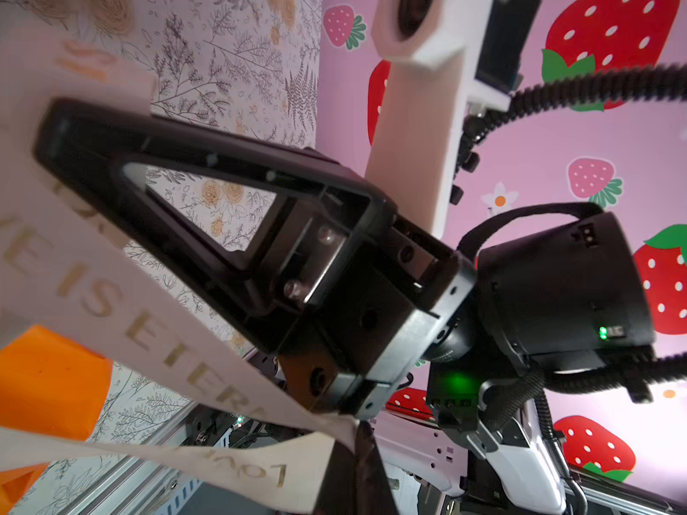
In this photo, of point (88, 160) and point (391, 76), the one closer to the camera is point (88, 160).
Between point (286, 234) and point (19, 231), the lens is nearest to point (19, 231).
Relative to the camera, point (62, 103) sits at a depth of 65 mm.
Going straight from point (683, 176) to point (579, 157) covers 155 mm.
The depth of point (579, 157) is 502 mm.
